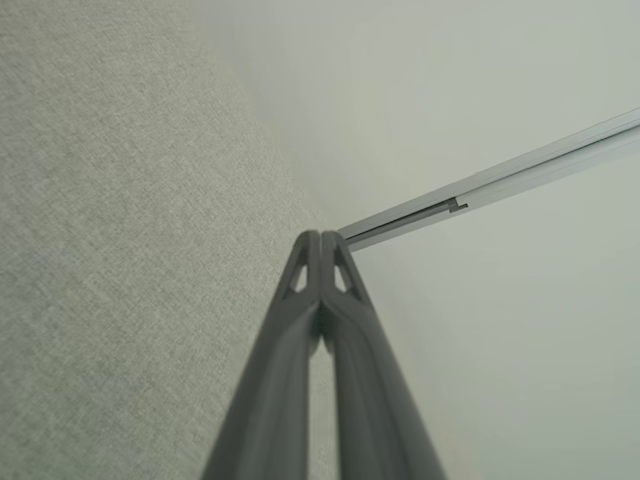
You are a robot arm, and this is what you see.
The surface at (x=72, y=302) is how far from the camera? ~6.2 in
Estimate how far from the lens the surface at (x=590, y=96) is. ~19.9 in
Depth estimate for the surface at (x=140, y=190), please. ~8.1 in
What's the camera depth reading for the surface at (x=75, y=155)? ~7.1 in
